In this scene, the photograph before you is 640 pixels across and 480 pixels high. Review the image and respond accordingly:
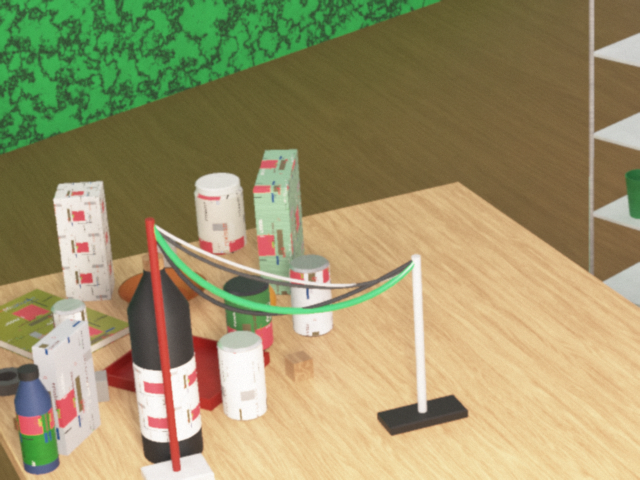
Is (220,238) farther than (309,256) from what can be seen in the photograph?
Yes

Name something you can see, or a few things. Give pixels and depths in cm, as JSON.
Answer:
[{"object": "block", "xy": [299, 366], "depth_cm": 270.7}]

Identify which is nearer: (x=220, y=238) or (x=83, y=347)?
(x=83, y=347)

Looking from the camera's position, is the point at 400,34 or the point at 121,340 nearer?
the point at 121,340

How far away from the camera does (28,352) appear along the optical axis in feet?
9.316

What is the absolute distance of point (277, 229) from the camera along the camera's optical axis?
116.30 inches

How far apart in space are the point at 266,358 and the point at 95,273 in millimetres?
406

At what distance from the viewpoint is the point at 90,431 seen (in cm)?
260.5

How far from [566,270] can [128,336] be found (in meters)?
0.763

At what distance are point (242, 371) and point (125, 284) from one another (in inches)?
20.59

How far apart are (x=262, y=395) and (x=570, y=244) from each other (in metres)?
2.369

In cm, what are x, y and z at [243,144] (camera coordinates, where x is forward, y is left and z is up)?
(570.7, 25.0, 31.2)

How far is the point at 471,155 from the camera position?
216.34 inches

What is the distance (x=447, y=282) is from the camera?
3010 millimetres

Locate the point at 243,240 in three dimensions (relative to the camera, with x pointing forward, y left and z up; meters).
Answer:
(3.183, 0.139, -0.001)

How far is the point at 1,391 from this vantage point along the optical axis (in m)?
2.729

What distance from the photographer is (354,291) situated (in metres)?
2.463

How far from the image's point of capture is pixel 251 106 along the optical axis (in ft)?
19.821
